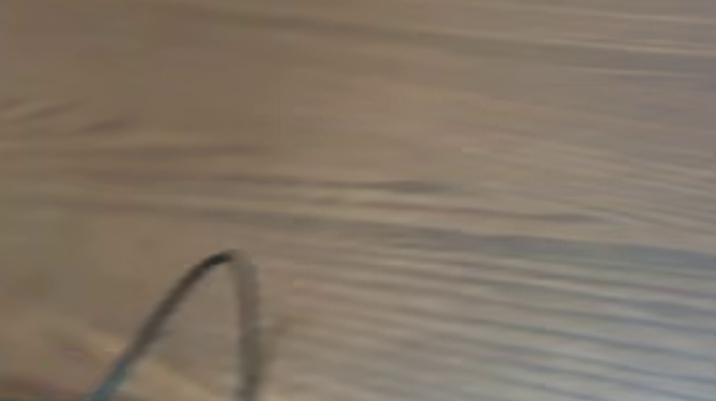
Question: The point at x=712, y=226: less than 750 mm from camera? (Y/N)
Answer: Y

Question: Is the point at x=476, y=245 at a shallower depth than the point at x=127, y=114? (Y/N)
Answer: Y

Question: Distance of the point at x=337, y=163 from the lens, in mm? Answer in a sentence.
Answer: The point at x=337, y=163 sits 426 mm from the camera.

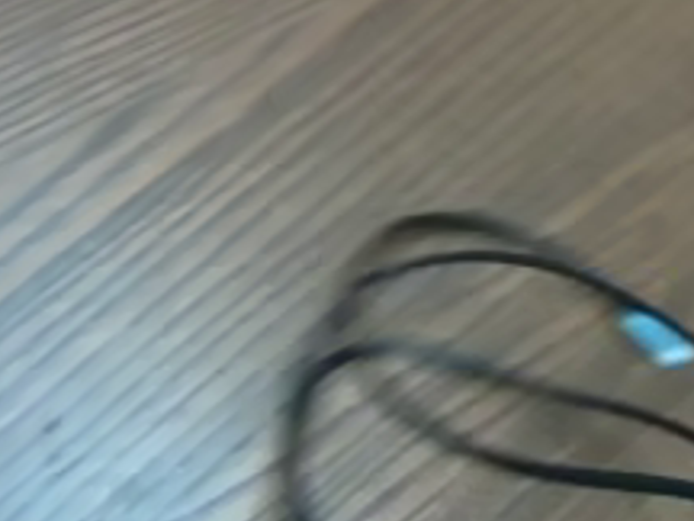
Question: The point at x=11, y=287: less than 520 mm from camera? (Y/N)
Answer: Y

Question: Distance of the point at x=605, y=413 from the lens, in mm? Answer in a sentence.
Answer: The point at x=605, y=413 sits 393 mm from the camera.

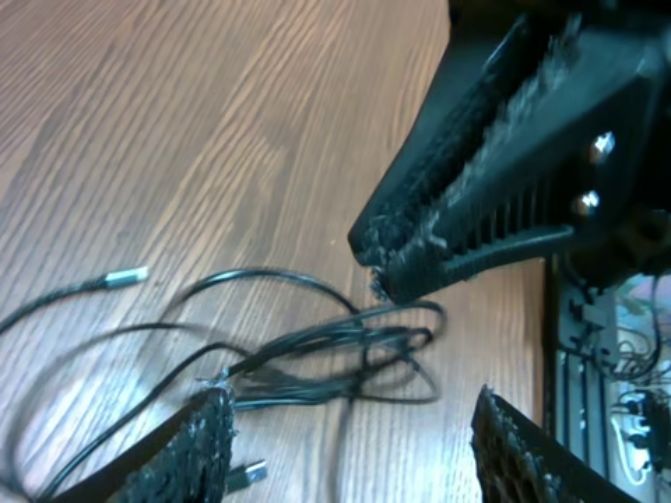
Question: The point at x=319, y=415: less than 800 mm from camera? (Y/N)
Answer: Y

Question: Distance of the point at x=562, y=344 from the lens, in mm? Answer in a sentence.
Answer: The point at x=562, y=344 sits 407 mm from the camera.

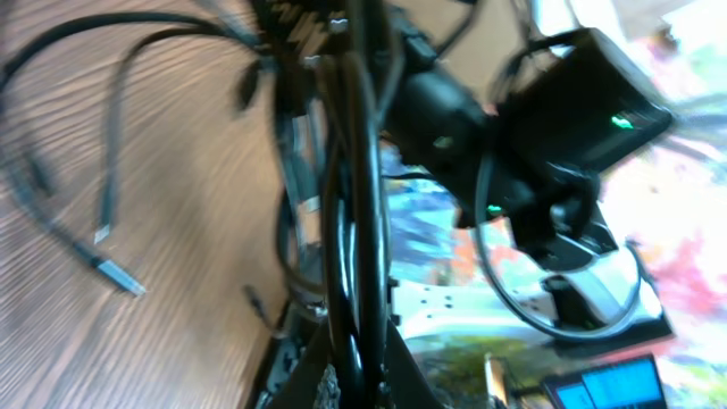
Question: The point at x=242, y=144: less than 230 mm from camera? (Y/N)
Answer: N

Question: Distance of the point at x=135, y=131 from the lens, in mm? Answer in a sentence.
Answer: The point at x=135, y=131 sits 415 mm from the camera.

